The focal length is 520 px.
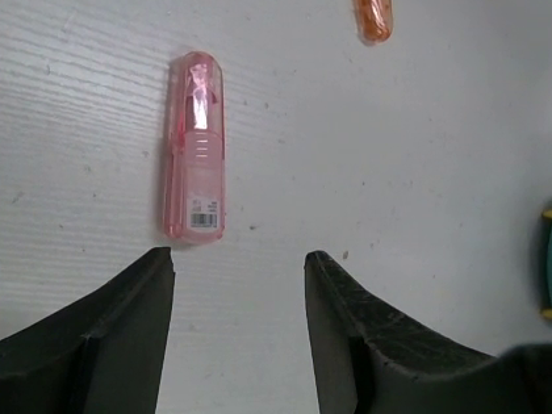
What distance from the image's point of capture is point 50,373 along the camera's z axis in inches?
2.46

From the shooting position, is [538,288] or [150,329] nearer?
[150,329]

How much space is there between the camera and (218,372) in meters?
0.242

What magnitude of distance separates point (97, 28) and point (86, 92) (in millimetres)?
28

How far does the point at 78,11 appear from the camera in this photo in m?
0.200

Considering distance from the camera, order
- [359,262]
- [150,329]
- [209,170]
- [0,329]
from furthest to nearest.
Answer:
[359,262], [209,170], [0,329], [150,329]

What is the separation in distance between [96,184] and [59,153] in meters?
0.019

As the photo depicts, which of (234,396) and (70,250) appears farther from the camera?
(234,396)

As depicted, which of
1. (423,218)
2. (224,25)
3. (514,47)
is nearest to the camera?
(224,25)

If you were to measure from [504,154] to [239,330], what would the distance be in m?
0.295

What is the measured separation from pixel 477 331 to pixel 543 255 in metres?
0.132

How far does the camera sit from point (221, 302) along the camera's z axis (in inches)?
9.58

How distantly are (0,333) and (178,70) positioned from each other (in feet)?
0.427

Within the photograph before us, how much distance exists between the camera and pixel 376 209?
1.050 ft

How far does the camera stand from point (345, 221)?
11.87 inches

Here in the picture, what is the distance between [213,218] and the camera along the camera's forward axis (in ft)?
0.742

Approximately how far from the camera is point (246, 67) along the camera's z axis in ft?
0.837

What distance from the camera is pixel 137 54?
0.711ft

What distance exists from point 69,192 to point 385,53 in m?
0.221

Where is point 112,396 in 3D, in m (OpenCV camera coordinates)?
(-0.028, 0.032, 0.087)

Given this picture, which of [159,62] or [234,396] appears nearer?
[159,62]

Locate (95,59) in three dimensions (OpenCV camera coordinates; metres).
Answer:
(-0.073, -0.060, 0.204)

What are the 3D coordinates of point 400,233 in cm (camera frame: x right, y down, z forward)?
(8.0, 1.7, 33.6)
